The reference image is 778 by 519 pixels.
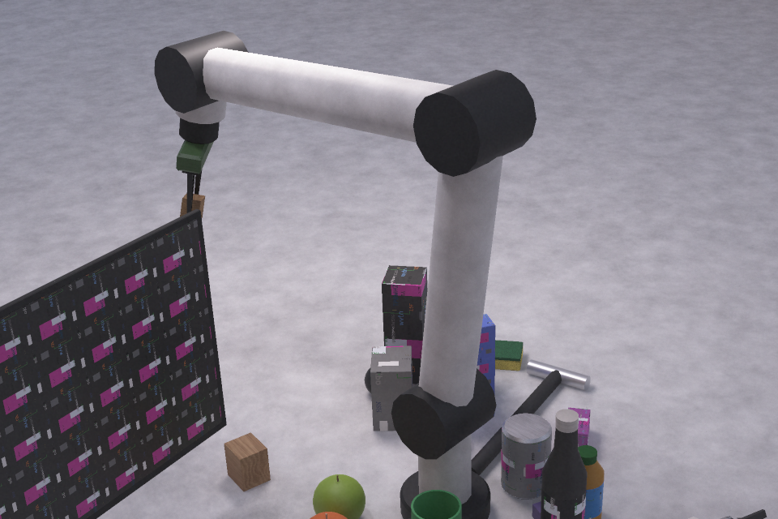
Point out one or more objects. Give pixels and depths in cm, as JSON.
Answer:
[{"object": "block", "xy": [247, 461], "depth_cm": 167.2}, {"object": "bottle", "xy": [564, 472], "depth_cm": 145.7}]

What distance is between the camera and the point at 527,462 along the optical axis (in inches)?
63.61

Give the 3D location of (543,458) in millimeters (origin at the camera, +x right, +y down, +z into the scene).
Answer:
(228, 293, 1621)

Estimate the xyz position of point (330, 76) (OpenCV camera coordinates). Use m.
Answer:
(-0.078, -0.241, 1.453)

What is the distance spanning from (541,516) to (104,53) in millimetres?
2912

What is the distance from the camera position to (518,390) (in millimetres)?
1913

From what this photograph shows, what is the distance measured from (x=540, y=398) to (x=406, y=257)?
0.626m

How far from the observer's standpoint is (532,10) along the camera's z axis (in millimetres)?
4256

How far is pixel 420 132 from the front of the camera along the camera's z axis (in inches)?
51.79

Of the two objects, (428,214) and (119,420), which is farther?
(428,214)

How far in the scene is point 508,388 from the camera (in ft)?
6.301

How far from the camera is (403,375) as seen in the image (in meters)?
1.769

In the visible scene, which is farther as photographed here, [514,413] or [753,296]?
[753,296]

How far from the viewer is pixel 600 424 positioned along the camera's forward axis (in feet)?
5.954

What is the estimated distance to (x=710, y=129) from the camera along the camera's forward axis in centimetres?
302.6

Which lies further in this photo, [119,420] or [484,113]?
[119,420]

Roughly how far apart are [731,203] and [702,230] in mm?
178

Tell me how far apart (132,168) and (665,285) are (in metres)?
1.446
